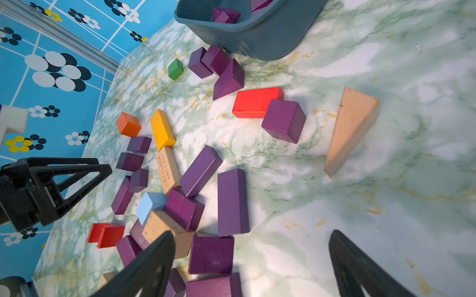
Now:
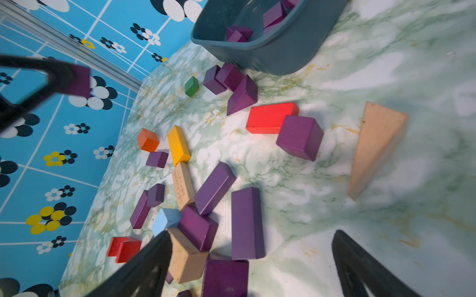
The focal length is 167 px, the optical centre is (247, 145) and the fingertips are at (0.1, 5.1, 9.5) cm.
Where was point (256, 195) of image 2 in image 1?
[242, 177]
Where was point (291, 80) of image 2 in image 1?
[277, 66]
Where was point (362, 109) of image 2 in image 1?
[341, 94]
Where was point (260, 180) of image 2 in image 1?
[246, 163]
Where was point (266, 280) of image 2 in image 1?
[250, 252]
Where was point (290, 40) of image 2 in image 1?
[277, 25]
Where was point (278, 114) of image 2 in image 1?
[264, 99]
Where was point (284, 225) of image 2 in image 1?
[268, 203]
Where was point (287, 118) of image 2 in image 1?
[272, 102]
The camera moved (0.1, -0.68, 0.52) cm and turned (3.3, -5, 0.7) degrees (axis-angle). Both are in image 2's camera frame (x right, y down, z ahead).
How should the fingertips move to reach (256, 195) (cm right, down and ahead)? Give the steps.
Same point in image 1: (242, 177)
Lens distortion: small
With the camera's turn undone = (242, 177) rotated by (-3.3, 5, -0.7) degrees = (257, 187)
Parallax in y = 187 - 195 = -8 px, too small to triangulate
Depth by eye ≈ 17.1 cm
Right of the camera ≈ 1.0 cm
Down from the camera ≈ 4.8 cm
From the fingertips = (right, down, depth) - fingertips = (1.0, 4.8, 17.1) - (0.1, 5.1, 9.5) = (0.9, -0.3, 7.6) cm
If I closed now, would that point be between the fingertips? no
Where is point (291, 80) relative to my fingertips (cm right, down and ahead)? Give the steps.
Same point in image 1: (277, 66)
Lens distortion: small
With the camera's turn undone = (277, 66) rotated by (-3.3, 5, -0.7) degrees = (290, 76)
Parallax in y = 76 - 80 = -4 px, too small to triangulate
Depth by eye ≈ 20.8 cm
Right of the camera ≈ 5.5 cm
Down from the camera ≈ -7.6 cm
From the fingertips = (right, down, depth) - fingertips = (5.5, -7.6, 20.8) - (0.1, 5.1, 9.5) = (5.4, -12.7, 11.3) cm
If I closed now, would that point be between the fingertips? no
